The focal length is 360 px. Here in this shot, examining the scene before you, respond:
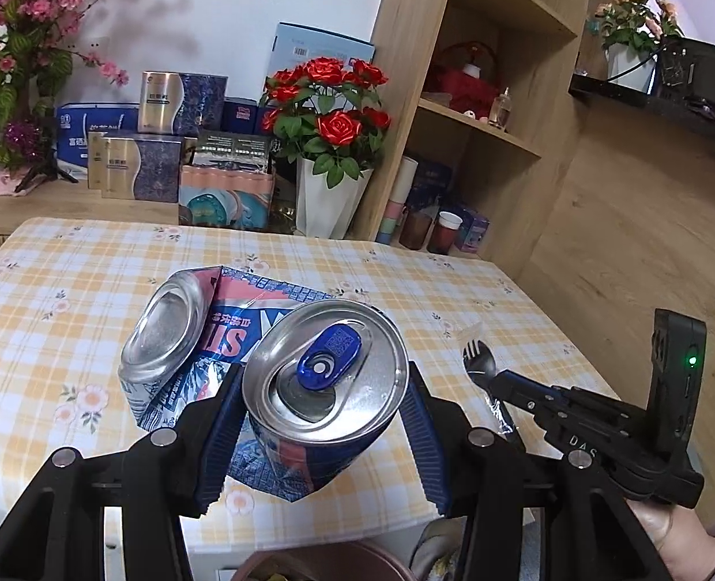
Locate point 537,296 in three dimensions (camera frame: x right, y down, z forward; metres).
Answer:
(0.543, 0.022, 0.971)

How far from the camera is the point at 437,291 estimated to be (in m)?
0.730

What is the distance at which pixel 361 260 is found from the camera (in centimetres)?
74.4

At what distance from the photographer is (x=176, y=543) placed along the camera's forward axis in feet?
0.147

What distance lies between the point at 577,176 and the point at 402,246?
56.0cm

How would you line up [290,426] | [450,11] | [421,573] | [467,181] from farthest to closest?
[467,181]
[450,11]
[421,573]
[290,426]

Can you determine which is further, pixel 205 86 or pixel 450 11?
pixel 450 11

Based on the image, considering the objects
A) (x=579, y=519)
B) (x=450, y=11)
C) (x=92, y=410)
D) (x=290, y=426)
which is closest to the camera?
(x=579, y=519)

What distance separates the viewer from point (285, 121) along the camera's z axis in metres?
0.622

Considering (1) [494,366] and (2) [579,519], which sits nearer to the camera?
(2) [579,519]

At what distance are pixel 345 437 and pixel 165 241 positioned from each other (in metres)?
0.619

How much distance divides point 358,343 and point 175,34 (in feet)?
3.421

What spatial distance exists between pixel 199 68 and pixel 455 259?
881mm

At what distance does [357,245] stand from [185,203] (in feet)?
1.273

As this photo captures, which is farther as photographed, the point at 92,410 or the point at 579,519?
the point at 92,410

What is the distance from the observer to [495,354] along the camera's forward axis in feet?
1.956

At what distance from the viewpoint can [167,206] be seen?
0.762 m

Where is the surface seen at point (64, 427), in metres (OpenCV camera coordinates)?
(-0.289, 0.145, 0.247)

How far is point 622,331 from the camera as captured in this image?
0.695 m

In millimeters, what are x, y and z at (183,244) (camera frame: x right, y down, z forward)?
(-320, -85, 595)

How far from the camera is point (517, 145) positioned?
77.5cm

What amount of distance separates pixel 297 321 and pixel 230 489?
0.252 m

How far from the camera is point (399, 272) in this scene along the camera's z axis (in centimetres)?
74.9
